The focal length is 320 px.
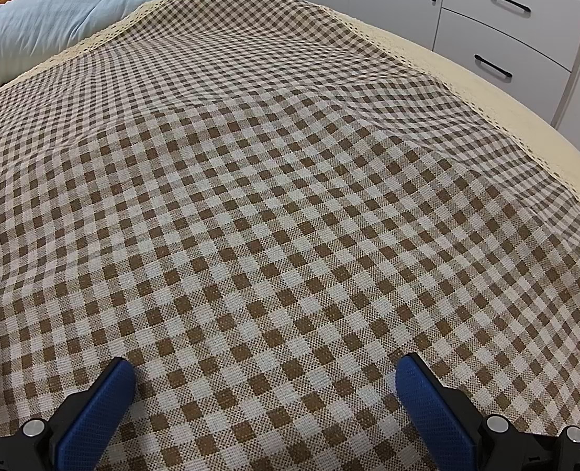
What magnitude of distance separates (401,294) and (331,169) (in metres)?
0.078

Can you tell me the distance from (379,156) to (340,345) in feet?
0.372

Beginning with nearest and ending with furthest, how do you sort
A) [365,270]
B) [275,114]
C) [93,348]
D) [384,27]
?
[93,348]
[365,270]
[275,114]
[384,27]

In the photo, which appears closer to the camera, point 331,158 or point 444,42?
point 331,158

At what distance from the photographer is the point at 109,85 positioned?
0.259m

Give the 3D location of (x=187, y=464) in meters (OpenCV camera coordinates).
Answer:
(-0.030, 0.069, 0.076)

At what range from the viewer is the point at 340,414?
9.0 cm

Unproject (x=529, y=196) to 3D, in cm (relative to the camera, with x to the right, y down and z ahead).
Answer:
(15.1, -2.9, 16.1)

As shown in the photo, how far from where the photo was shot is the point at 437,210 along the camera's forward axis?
0.501ft

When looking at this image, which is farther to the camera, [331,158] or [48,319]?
[331,158]

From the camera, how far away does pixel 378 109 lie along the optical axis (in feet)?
0.704

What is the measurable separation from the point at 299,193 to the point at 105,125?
12.9 cm

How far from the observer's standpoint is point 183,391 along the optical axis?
9.2 centimetres

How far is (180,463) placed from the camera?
76 millimetres

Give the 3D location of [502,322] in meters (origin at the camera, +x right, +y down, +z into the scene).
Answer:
(0.092, 0.035, 0.113)

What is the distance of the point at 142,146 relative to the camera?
174 millimetres

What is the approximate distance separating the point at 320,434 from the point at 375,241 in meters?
0.083

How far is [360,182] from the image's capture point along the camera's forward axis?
163 mm

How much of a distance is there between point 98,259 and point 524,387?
0.191m

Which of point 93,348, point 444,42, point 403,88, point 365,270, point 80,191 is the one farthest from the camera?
point 444,42

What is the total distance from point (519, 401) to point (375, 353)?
0.217 feet

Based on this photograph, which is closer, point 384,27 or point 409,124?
point 409,124

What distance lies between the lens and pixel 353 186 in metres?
0.161
